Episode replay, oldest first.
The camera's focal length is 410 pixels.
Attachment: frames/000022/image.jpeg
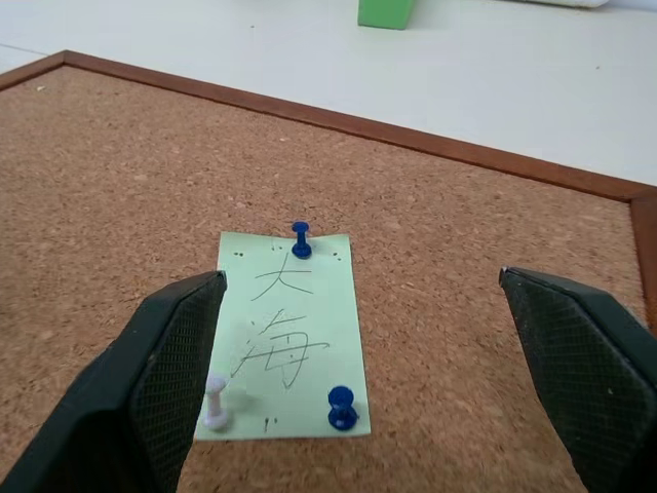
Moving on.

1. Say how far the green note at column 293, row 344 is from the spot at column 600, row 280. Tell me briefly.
I'd say 0.117m.
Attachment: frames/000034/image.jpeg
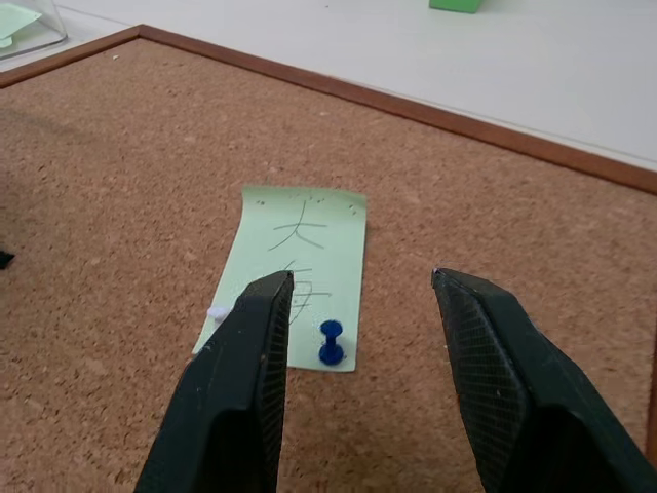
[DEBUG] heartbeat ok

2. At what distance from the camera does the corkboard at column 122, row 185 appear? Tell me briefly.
0.181m.
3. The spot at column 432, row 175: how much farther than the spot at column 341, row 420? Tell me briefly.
The gap is 0.077m.
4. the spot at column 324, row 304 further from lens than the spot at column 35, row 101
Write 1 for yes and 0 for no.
0
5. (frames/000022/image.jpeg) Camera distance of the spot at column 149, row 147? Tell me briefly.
Around 0.206m.
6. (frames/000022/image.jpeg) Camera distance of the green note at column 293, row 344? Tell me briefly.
Depth: 0.127m.
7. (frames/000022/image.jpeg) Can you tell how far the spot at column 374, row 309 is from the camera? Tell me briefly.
About 0.138m.
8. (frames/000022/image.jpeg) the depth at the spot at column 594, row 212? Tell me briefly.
Approximately 0.180m.
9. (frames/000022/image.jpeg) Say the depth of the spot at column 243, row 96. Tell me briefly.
Roughly 0.247m.
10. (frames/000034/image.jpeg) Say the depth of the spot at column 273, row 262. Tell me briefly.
Close to 0.149m.
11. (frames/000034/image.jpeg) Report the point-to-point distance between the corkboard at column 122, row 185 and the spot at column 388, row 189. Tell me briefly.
My estimate is 0.119m.
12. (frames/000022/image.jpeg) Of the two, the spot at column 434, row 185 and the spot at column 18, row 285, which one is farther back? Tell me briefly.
The spot at column 434, row 185, I'd say.
